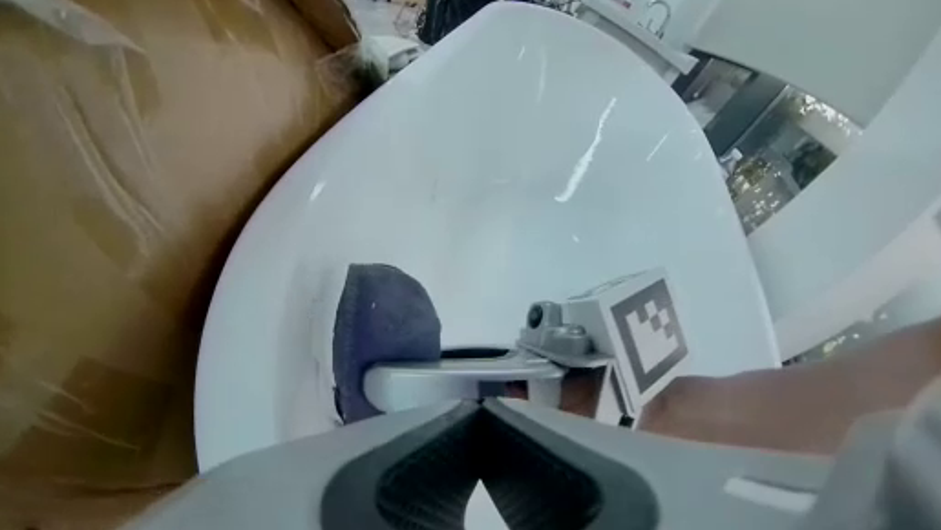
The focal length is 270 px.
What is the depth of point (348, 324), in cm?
14.6
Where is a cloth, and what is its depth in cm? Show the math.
Pixel: (382, 328)
Edges: (333, 343), (439, 343)
Span in pixels = 439 − 333 = 106 px
Physical span ≈ 6.2 cm
Depth = focal length × physical span / span in pixels = 270 × 6.2 / 106 = 15.8 cm
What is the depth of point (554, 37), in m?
0.68
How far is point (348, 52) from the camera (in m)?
0.18
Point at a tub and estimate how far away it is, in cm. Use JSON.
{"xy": [501, 174], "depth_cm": 84.9}
